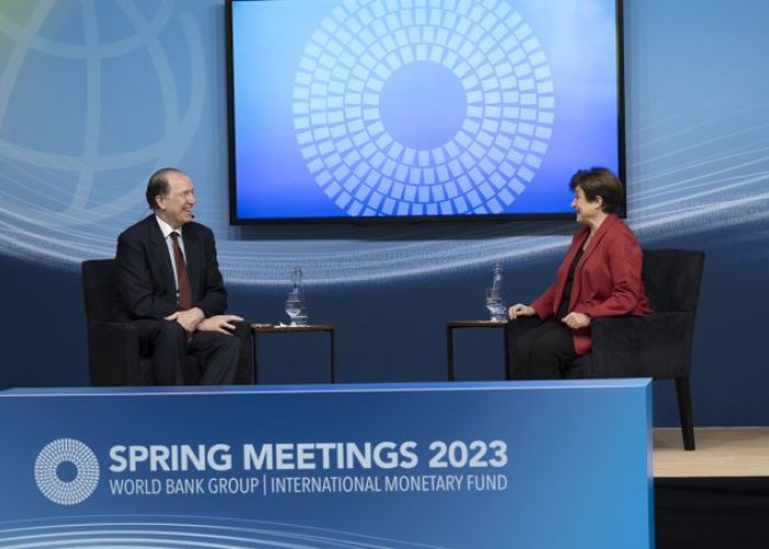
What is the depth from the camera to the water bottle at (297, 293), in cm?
1229.7
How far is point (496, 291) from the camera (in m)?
12.24
